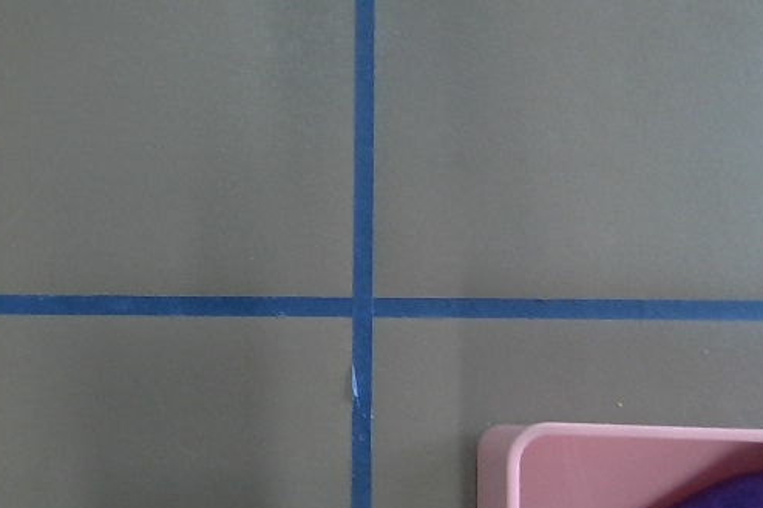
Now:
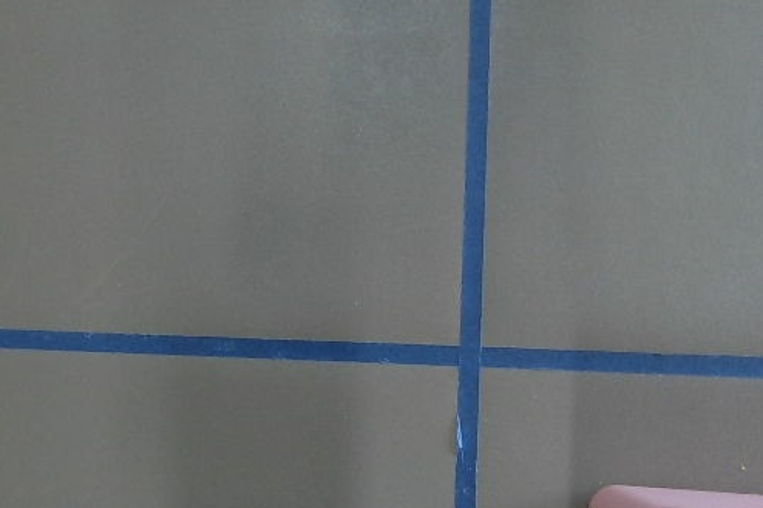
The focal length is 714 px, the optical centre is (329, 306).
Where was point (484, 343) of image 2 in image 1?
[376, 294]
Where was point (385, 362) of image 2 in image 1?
[281, 315]
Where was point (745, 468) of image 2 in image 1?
[621, 404]
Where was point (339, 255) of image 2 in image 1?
[233, 212]
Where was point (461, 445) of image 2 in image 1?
[356, 393]
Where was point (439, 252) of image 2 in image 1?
[331, 207]
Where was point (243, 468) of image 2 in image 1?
[142, 425]
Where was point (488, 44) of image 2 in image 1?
[374, 7]
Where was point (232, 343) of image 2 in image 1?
[129, 302]
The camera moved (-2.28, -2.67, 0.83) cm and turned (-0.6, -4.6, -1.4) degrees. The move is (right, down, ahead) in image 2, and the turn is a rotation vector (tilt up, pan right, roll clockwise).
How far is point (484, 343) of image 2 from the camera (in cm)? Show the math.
Match in image 1: (376, 294)
Lens distortion: small
Without the rotation = (376, 294) rotated by (0.6, 4.6, 1.4) degrees = (434, 288)
Parallax in y = 288 - 343 = -55 px
Pixels from centre = 288 - 306 = -18 px
Depth = (focal length * move down - pixels from centre * move ahead) / parallax = (714 * (-2.67) - (-18) * 0.83) / (-55) = (-1906.38 - (-14.94)) / (-55) = -1891.44 / (-55) = 34.4 cm
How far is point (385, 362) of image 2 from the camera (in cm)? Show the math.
Match in image 1: (281, 315)
Lens distortion: small
Without the rotation = (281, 315) rotated by (0.6, 4.6, 1.4) degrees = (338, 307)
Parallax in y = 307 - 362 = -55 px
Pixels from centre = 307 - 306 = 1 px
Depth = (focal length * move down - pixels from centre * move ahead) / parallax = (714 * (-2.67) - 1 * 0.83) / (-55) = (-1906.38 - 0.83) / (-55) = -1907.21 / (-55) = 34.7 cm
